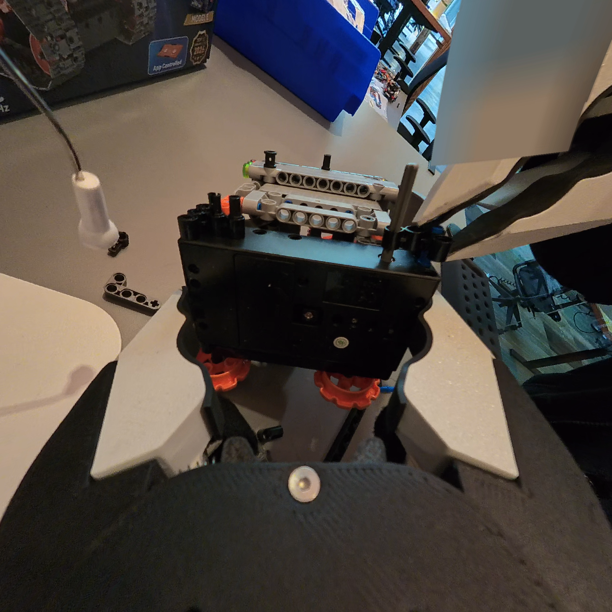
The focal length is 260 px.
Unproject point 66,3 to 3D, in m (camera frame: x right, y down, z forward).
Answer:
(-0.144, -0.182, 0.155)

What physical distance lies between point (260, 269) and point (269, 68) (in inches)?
16.04

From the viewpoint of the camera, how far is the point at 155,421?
0.210ft

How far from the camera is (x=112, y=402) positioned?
2.70 inches

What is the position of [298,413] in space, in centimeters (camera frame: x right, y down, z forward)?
(-0.6, 7.9, 18.9)

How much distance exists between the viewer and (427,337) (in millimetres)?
91

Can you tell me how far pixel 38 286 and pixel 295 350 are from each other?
0.145 metres

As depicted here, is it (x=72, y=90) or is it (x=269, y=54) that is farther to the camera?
(x=269, y=54)

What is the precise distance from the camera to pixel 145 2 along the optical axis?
193 millimetres

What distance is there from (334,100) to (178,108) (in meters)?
0.237

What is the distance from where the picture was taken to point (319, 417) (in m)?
0.197

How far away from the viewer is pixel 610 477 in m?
0.212

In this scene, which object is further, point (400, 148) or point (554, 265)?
point (400, 148)

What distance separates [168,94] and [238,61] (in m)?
0.156

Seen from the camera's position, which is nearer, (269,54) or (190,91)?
(190,91)

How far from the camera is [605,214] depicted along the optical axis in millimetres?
94

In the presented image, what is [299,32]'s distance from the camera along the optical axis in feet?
1.047

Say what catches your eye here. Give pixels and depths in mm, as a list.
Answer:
- black angled beam (133, 292): 159 mm
- grey axle (398, 213): 98 mm
- blue bin (298, 48): 333 mm
- black block model (308, 298): 109 mm
- black connector (414, 236): 102 mm
